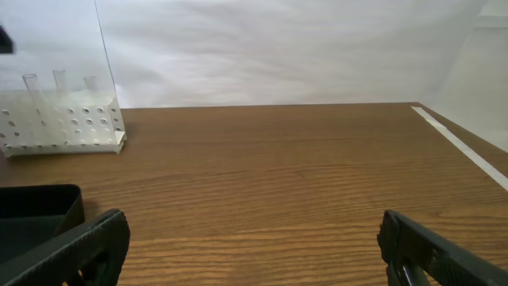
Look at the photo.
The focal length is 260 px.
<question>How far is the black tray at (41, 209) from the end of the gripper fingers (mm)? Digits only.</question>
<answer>339</answer>
